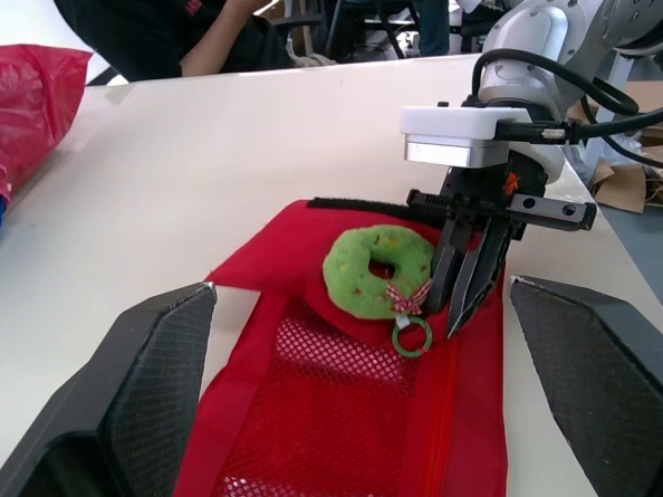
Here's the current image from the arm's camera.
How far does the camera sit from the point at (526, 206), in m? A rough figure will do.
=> Close to 0.23 metres.
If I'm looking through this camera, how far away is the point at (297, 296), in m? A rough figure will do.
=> 0.30 metres.
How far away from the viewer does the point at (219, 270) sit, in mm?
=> Around 283 millimetres.
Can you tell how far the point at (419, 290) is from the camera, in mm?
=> Maybe 255 millimetres.
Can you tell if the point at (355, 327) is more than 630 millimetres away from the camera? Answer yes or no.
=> no
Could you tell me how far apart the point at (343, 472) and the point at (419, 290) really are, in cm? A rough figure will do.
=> They're about 11 centimetres apart.
